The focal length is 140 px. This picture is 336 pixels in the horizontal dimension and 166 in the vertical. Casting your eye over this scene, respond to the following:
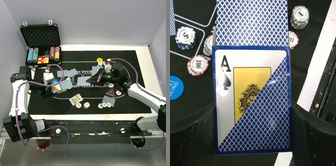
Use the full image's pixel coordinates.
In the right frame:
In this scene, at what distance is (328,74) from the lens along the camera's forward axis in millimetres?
327

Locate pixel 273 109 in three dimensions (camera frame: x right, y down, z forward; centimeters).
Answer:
(1.7, 2.2, 11.5)

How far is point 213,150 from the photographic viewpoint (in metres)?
0.112

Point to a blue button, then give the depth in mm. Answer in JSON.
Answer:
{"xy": [171, 88], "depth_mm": 305}

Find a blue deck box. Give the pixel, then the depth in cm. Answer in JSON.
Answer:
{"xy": [264, 116], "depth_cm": 11.5}

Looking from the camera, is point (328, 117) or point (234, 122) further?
point (328, 117)

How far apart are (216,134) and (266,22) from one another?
102mm

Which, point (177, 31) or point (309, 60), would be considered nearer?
point (177, 31)

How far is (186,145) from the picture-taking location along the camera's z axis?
0.071 meters

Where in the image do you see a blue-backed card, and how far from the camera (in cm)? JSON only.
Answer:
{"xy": [252, 20], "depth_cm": 12.1}

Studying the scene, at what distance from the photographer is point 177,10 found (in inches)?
12.54

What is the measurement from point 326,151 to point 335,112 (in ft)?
1.015

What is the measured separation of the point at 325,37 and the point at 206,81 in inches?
11.67

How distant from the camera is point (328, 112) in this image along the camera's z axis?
319mm

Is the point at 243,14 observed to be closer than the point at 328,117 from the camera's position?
Yes

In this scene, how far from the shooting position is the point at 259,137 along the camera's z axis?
11.5cm

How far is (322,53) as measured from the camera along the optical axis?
32.7cm

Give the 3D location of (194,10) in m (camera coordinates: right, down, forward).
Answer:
(-0.129, -0.160, 0.320)

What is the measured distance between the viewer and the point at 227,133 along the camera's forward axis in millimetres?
114

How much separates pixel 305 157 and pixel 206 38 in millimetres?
305
